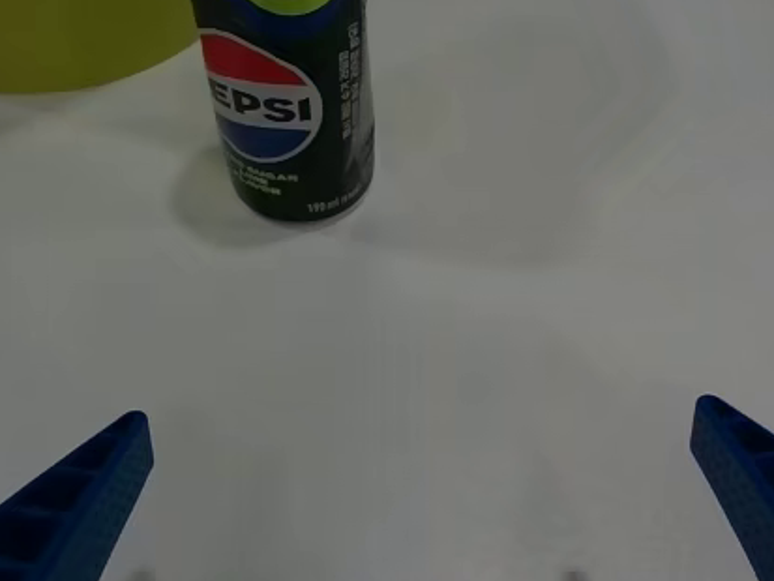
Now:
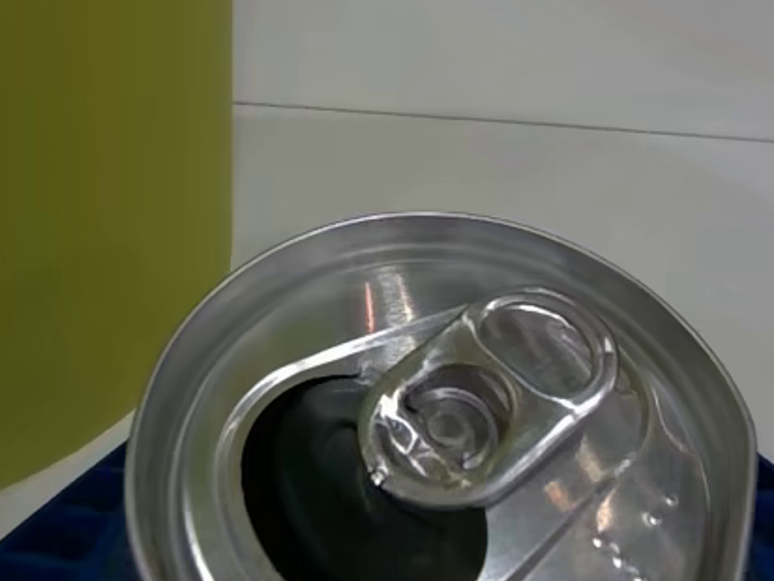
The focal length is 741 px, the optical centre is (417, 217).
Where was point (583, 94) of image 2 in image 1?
out of view
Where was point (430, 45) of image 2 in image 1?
out of view
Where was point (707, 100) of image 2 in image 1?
out of view
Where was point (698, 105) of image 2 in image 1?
out of view
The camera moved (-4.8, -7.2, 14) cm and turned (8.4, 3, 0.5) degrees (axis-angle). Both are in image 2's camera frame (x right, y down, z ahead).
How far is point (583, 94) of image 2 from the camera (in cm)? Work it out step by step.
In image 1: out of view, so can't triangulate
Estimated depth ~ 30.8 cm
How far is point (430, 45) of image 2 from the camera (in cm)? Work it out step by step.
In image 1: out of view, so can't triangulate
Estimated depth ~ 33.1 cm
